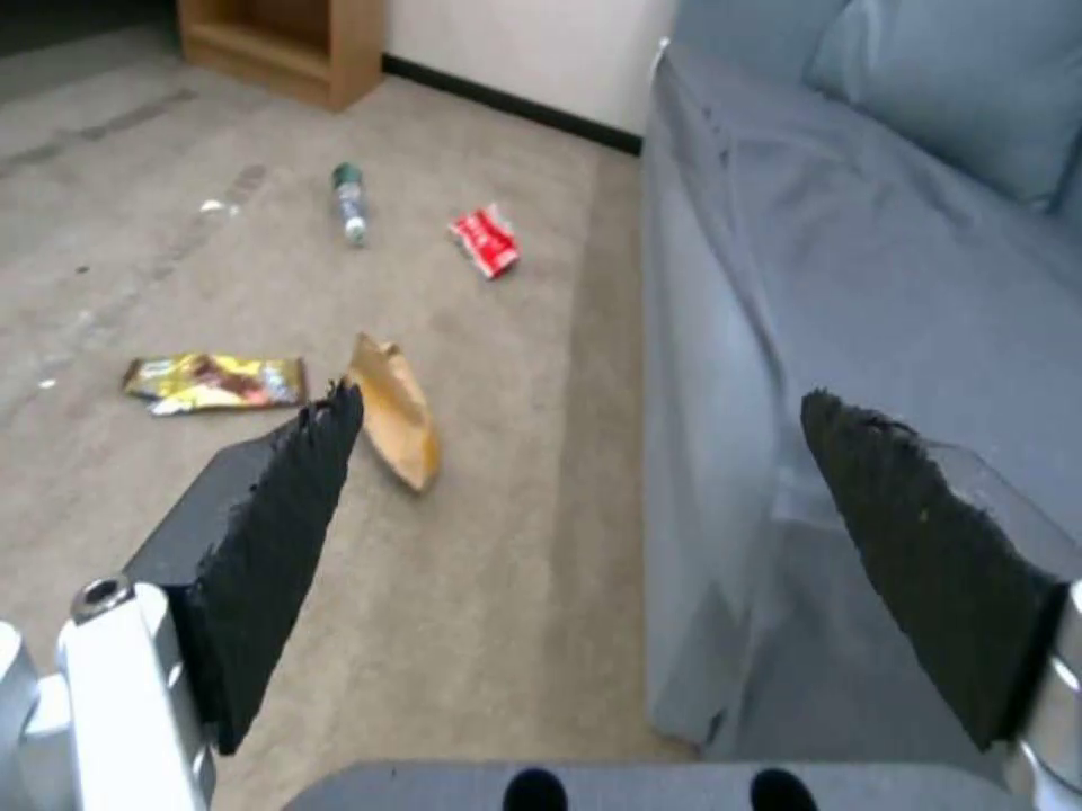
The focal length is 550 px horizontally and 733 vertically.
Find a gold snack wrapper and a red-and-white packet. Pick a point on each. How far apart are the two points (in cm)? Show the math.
Gold snack wrapper: at (197, 381), depth ≈ 65.6 cm
Red-and-white packet: at (482, 232), depth ≈ 106.0 cm
Offset across the image ≈ 37.9 cm
Depth offset = 106.0 - 65.6 = 40.4 cm
Distance = sqrt(offset across the image^2 + depth offset^2) = sqrt(37.9^2 + 40.4^2) = 55.4 cm
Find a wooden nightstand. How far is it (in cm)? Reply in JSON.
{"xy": [313, 52], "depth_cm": 140.6}
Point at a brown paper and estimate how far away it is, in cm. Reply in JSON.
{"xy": [400, 429], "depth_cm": 65.0}
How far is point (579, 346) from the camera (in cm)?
93.7
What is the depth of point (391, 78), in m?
1.670
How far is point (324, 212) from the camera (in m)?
1.037
